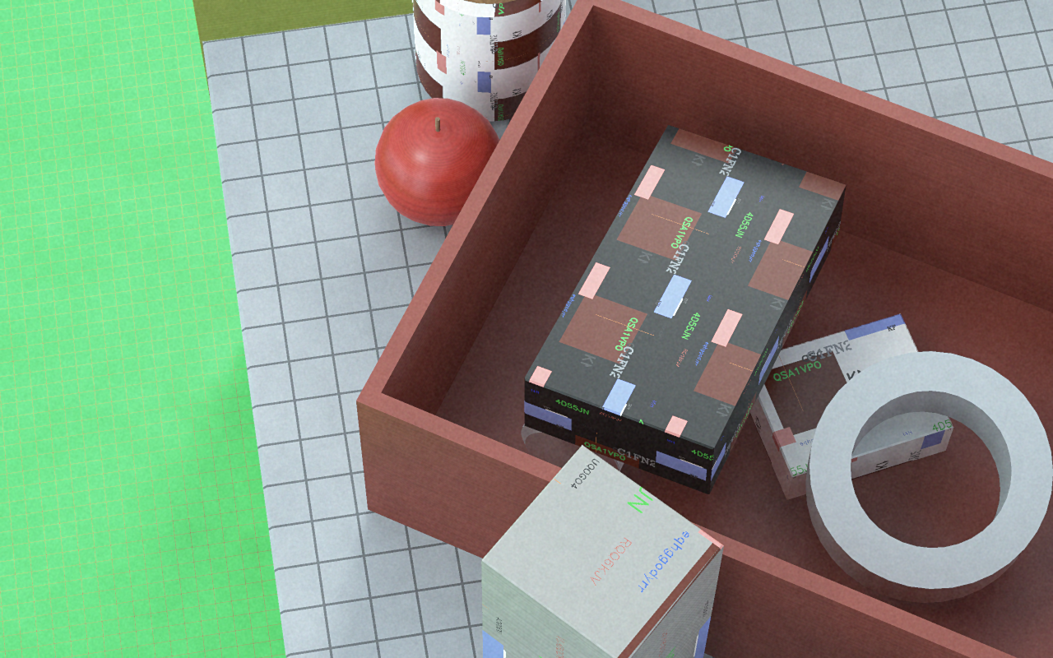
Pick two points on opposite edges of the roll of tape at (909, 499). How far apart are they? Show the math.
True size ≈ 12.0 cm
Endpoints: (852, 578), (1000, 375)
Apparent size = sqrt((1000 - 852)^2 + (578 - 375)^2) = 251 px
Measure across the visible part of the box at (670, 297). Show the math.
True size ≈ 10.1 cm
Endpoints: (592, 259), (779, 351)
Apparent size = sqrt((779 - 592)^2 + (351 - 259)^2) = 208 px
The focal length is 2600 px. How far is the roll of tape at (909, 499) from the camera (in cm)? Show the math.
Depth = focal length * true size / apparent size = 2600 * 12.0 / 251 = 124.3 cm
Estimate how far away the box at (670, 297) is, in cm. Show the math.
Depth = focal length * true size / apparent size = 2600 * 10.1 / 208 = 126.2 cm
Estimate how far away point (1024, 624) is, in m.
1.28
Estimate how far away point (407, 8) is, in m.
1.89
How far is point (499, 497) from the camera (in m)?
1.22
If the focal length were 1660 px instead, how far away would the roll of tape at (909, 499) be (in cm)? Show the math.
Depth = focal length * true size / apparent size = 1660 * 12.0 / 251 = 79.4 cm
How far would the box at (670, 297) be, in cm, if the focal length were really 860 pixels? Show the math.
Depth = focal length * true size / apparent size = 860 * 10.1 / 208 = 41.8 cm
